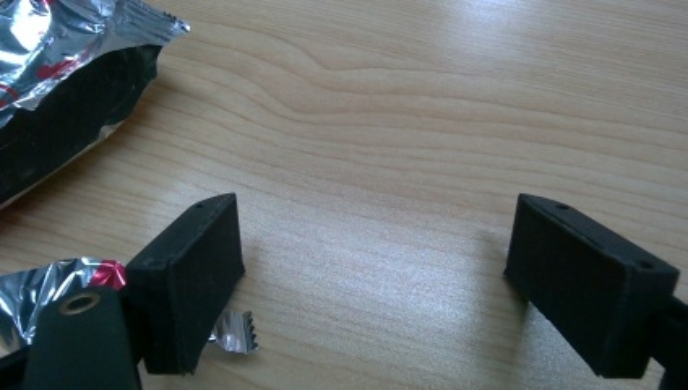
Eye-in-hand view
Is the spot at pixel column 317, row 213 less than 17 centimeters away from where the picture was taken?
Yes.

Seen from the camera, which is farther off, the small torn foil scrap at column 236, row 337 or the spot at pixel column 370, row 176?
Looks like the spot at pixel column 370, row 176.

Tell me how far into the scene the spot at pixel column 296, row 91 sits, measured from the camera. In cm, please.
The spot at pixel column 296, row 91 sits about 13.6 centimeters away.

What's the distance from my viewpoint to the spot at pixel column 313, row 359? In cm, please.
I'd say 9.1 centimeters.

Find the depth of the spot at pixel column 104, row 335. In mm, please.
Close to 49 millimeters.

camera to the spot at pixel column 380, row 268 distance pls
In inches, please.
4.0 inches from the camera.

